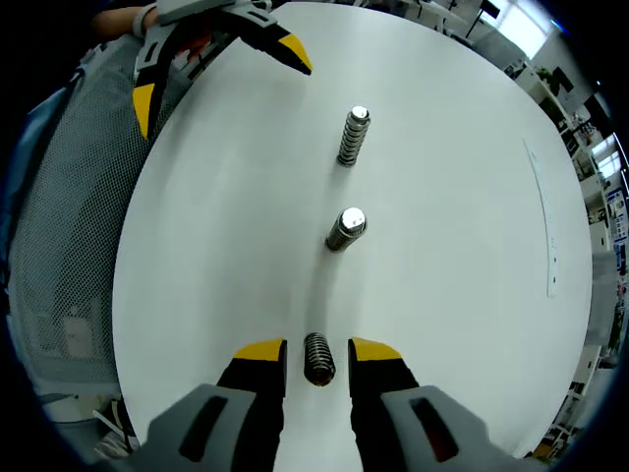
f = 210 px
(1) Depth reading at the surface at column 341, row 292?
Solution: 153 mm
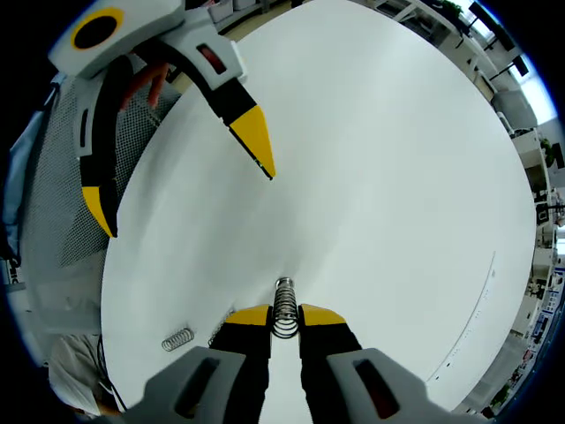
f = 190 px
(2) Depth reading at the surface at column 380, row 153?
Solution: 178 mm
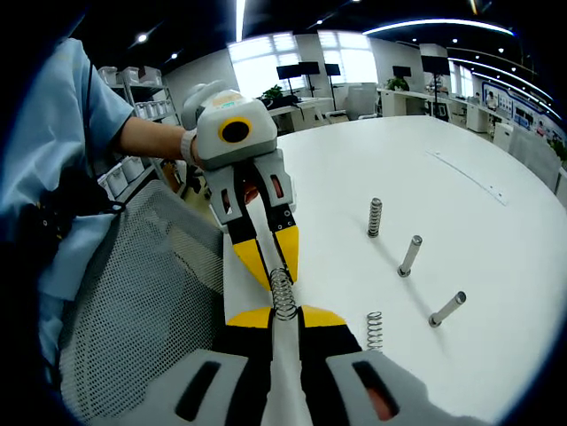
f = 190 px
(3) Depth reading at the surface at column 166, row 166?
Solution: 2012 mm
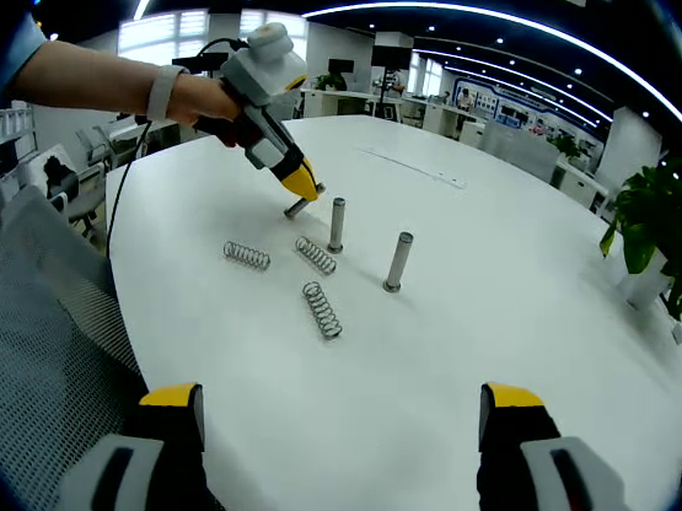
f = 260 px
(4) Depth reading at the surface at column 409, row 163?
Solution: 579 mm
